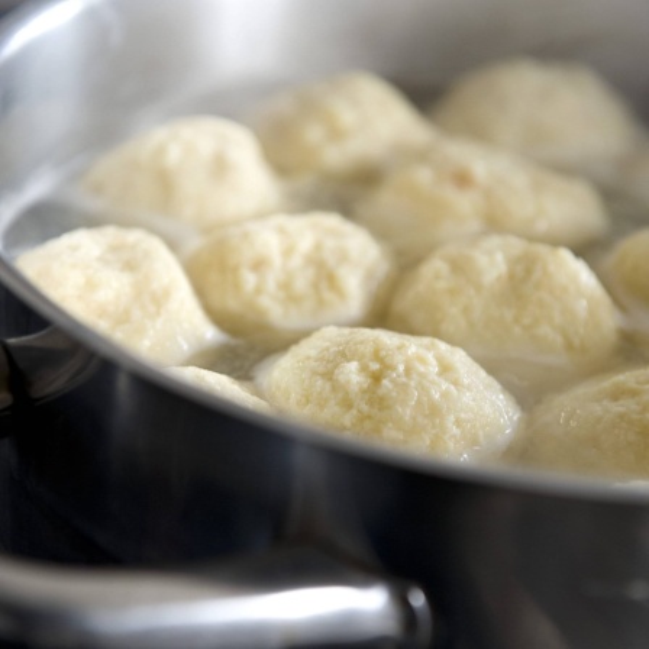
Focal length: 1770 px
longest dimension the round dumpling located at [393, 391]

5.3 centimeters or so.

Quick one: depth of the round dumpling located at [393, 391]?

Looks like 36.0 centimeters.

